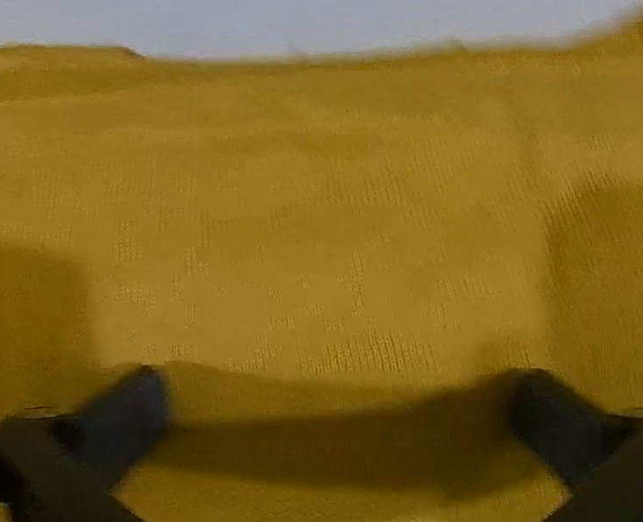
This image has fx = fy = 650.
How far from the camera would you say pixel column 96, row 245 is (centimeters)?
Maybe 15.9 cm.
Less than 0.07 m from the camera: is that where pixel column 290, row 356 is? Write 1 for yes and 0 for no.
0
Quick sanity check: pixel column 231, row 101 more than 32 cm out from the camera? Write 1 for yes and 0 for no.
0
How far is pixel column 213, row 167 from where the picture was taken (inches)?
The depth is 6.6 in.
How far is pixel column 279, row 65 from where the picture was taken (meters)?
Roughly 0.192 m from the viewpoint.
